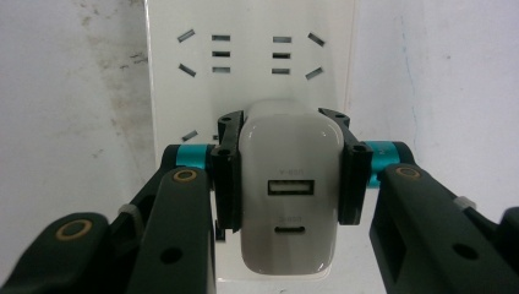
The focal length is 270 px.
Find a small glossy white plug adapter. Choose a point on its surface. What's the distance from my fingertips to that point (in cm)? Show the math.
Where the fingertips would meet: pixel (280, 162), depth ≈ 11.2 cm
Small glossy white plug adapter: pixel (290, 137), depth ≈ 8.3 cm
Forward = object depth - fingertip depth = 8.3 - 11.2 = -2.9 cm
Right of the fingertips ≈ 0.1 cm
Down from the fingertips ≈ -0.9 cm
Distance = √(forward² + right² + down²) = √((-2.9)² + 0.1² + (-0.9)²) = 3.0 cm
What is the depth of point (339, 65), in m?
0.11
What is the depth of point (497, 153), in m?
0.15
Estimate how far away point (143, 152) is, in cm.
15.0
